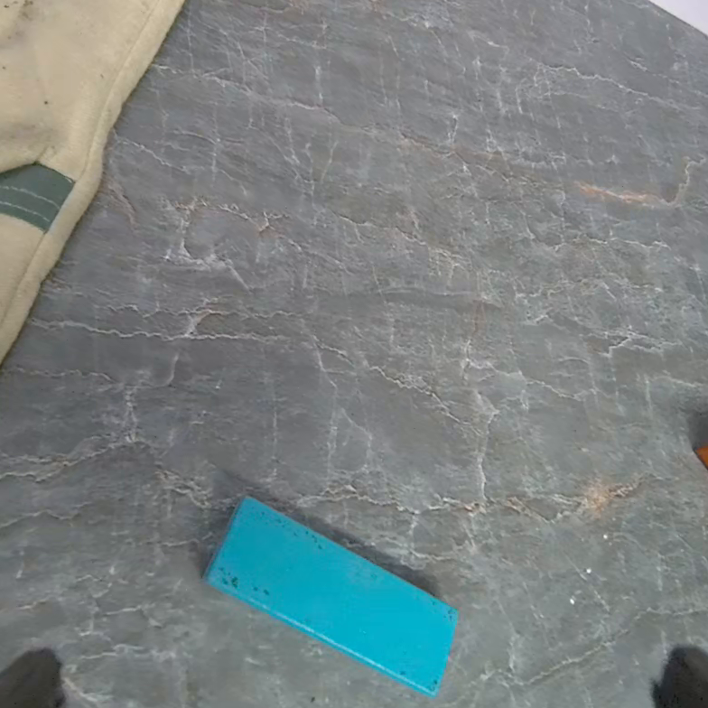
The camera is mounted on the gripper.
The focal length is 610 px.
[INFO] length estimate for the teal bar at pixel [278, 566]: 90 millimetres
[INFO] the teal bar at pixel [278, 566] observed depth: 210 millimetres
